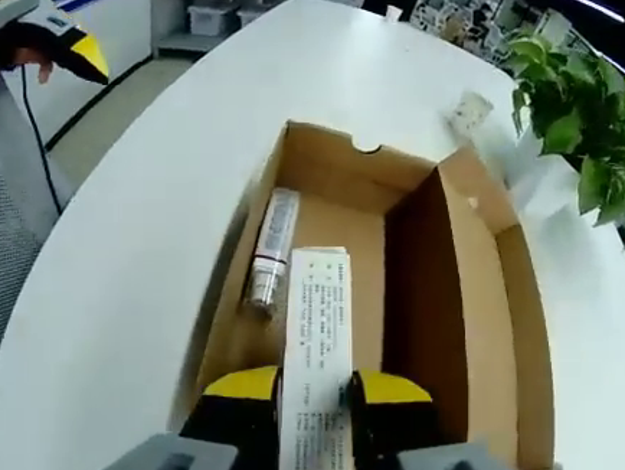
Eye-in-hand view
Query: How far apart, point to point, are the white carton seen at (x=316, y=359) and the white tube seen at (x=270, y=247)?
Result: Close to 0.151 meters.
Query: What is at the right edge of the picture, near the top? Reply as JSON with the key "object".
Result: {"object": "green leafy plant"}
Query: How far does the camera sit from the white tube seen at (x=270, y=247)?
Result: Somewhere near 0.250 meters.
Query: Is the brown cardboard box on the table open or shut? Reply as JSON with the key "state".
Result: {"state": "open"}
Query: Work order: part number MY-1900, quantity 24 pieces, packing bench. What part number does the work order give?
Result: MY-1900
Query: Work out whether the point at (x=375, y=232) or the point at (x=205, y=9) is the more distant one.
Result: The point at (x=205, y=9) is more distant.
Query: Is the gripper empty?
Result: No, it is holding a long white printed item.
Query: is the point at (x=225, y=25) behind the white carton seen at (x=316, y=359) depth-wise
Result: Yes
